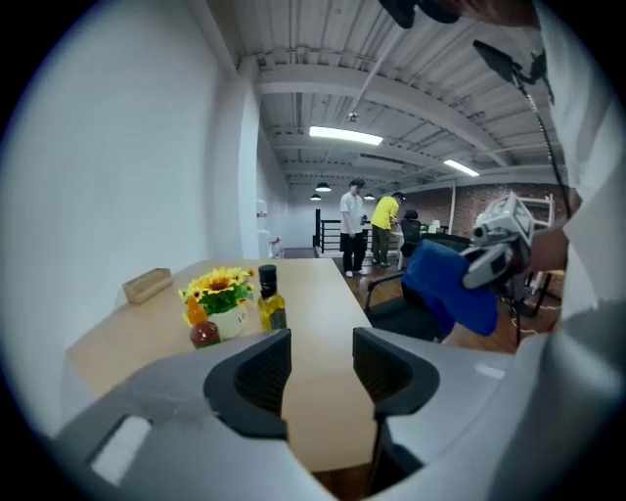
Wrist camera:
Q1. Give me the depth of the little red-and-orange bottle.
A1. 0.210 meters

